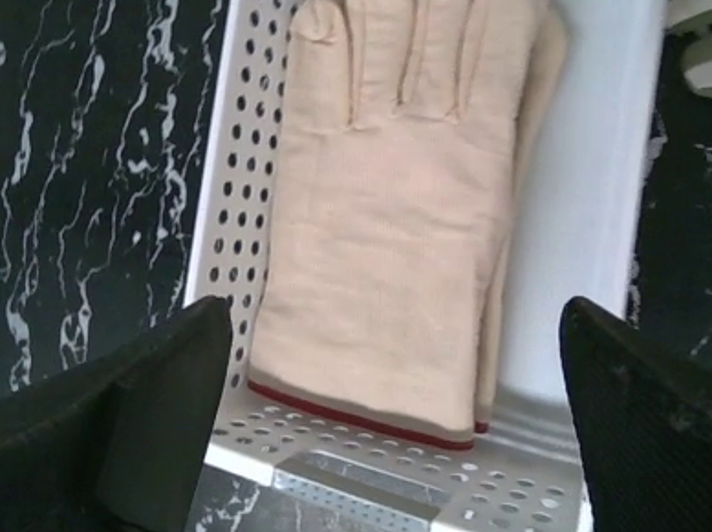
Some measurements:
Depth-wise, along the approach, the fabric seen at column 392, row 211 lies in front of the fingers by six inches.
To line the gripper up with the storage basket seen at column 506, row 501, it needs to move two inches right.
